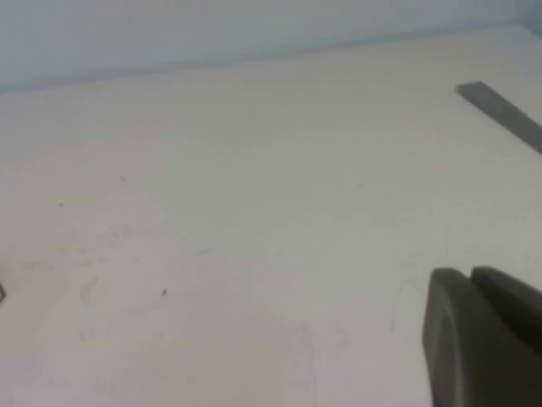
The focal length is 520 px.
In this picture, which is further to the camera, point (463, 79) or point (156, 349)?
point (463, 79)

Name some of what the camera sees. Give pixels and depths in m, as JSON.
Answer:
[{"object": "grey strip", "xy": [503, 116], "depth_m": 0.499}]

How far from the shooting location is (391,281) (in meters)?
0.34

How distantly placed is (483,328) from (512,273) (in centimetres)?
27.0

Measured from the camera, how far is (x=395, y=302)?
320mm

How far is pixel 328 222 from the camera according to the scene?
15.65 inches

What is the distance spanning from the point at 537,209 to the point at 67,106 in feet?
1.83

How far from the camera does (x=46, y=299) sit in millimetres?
365

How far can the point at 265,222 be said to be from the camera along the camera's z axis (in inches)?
16.07

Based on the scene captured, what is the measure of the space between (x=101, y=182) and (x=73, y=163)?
0.200ft

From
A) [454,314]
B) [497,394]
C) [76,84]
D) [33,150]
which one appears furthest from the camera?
[76,84]

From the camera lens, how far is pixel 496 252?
1.137ft

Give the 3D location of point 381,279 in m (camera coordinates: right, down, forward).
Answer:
(0.072, 0.049, 0.339)

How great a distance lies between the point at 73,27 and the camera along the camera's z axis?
2.120 ft

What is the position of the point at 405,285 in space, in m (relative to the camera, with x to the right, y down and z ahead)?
(0.085, 0.052, 0.331)

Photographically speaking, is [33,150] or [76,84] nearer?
[33,150]

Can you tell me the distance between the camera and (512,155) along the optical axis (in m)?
0.44

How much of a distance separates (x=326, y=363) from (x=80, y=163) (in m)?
0.36
